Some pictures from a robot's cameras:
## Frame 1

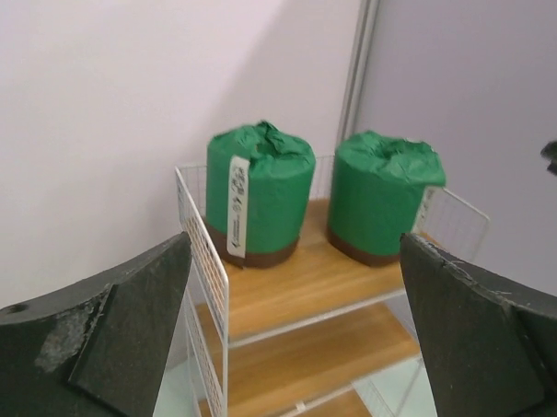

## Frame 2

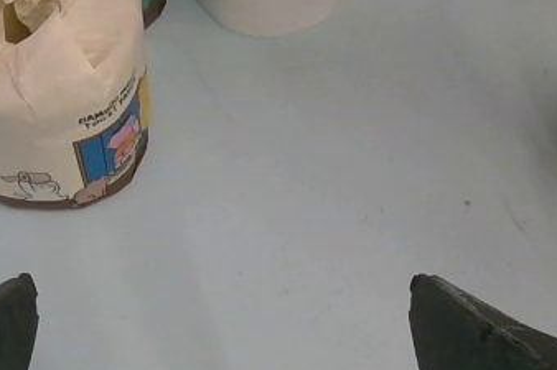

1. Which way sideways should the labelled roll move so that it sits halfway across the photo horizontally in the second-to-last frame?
left
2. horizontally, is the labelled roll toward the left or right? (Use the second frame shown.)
left
